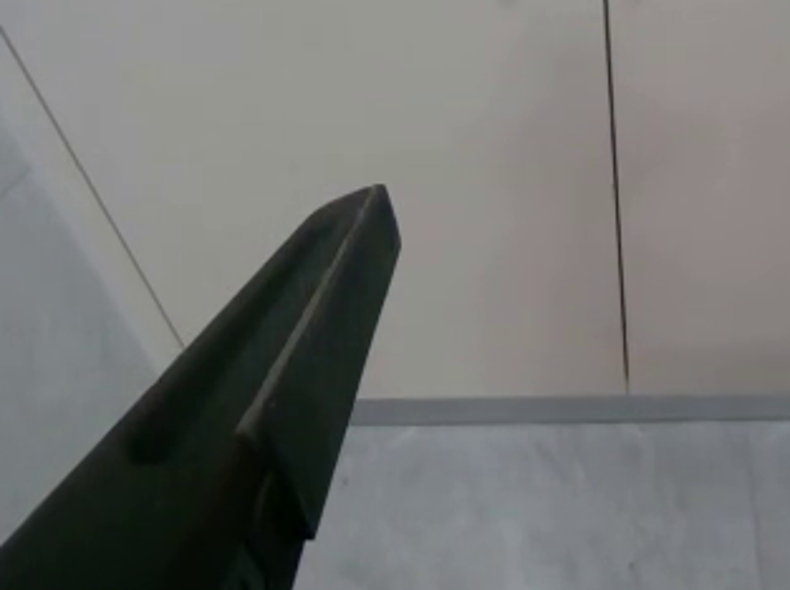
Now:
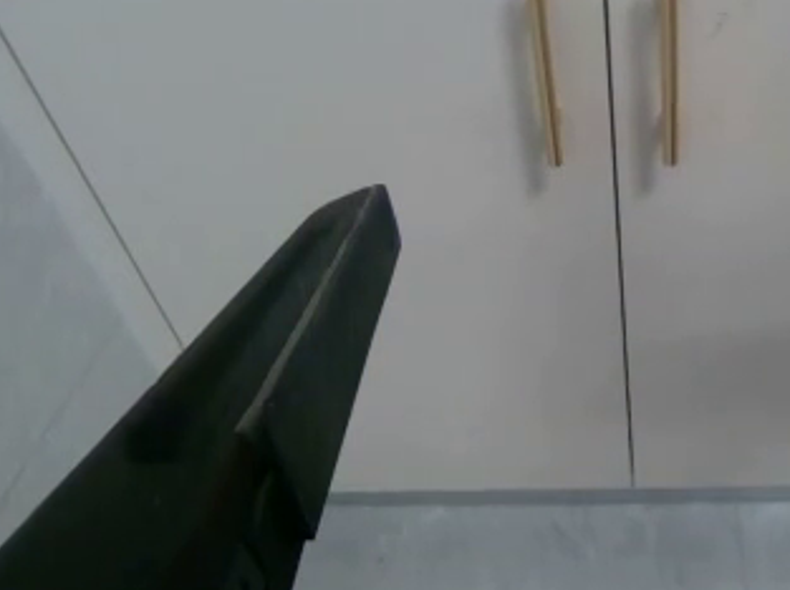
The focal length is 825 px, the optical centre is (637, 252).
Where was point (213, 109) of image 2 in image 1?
out of view
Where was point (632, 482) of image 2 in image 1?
[627, 389]
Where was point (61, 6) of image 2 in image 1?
out of view
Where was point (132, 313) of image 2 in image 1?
[43, 160]
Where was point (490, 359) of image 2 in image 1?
[461, 222]
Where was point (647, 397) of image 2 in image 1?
[643, 274]
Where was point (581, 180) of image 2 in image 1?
out of view
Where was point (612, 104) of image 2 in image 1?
out of view
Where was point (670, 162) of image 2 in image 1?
out of view
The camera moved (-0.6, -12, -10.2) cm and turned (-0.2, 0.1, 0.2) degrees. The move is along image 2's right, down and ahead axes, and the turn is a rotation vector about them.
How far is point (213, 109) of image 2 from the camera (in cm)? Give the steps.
Match in image 1: out of view, so can't triangulate
Depth by eye ≈ 56.4 cm
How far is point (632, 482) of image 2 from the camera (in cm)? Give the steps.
Match in image 1: (627, 389)
Lens distortion: small
Without the rotation = (627, 389) rotated by (0.2, -0.1, -0.2) degrees = (626, 386)
Disparity in y = 386 − 482 = -96 px
Pixels from centre = 386 − 252 = 134 px
Depth = (focal length × move down − pixels from centre × move ahead) / disparity = (825 × (-12) − 134 × (-10.2)) / (-96) = (-9900 − (-1366.8)) / (-96) = -8533.2 / (-96) = 88.9 cm
